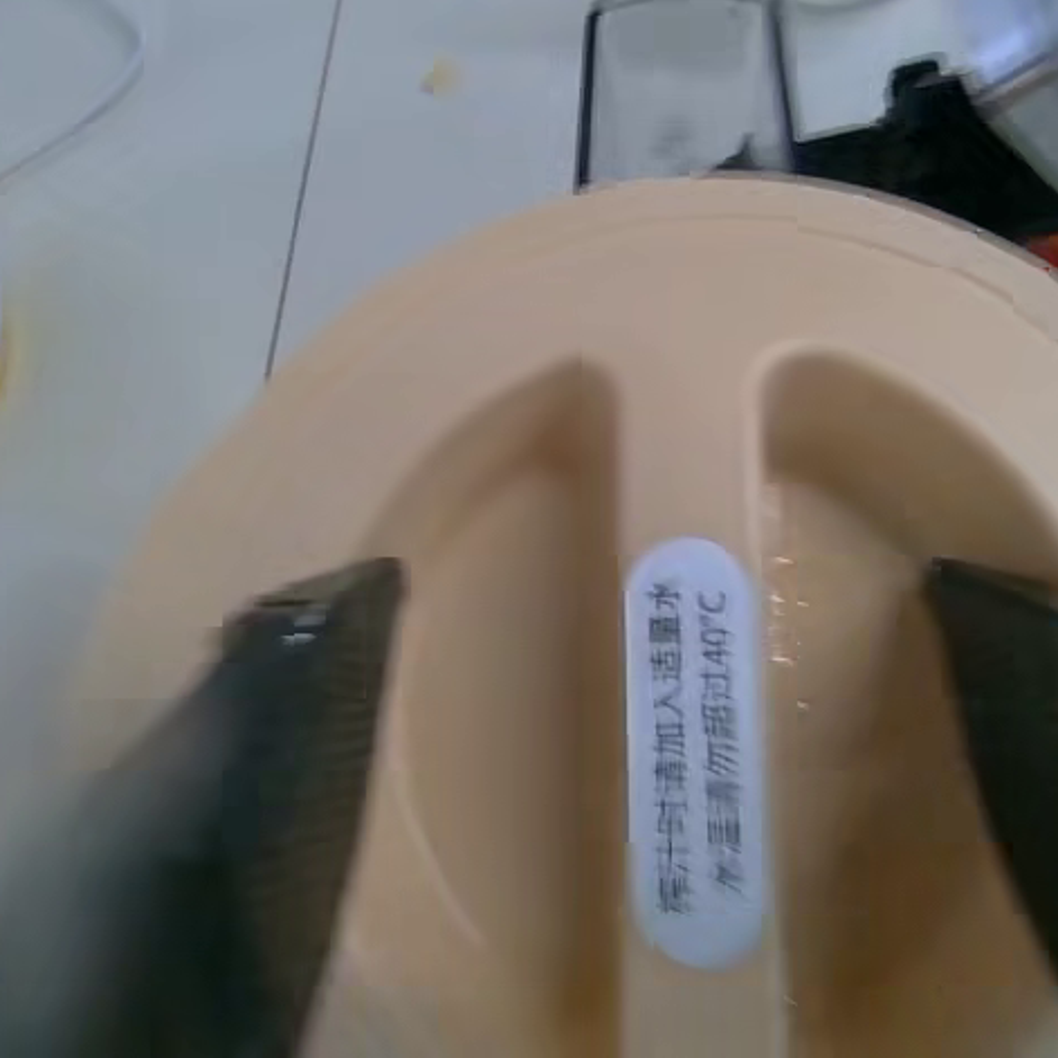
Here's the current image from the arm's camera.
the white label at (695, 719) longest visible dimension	4.0 centimetres
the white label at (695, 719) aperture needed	1.2 centimetres
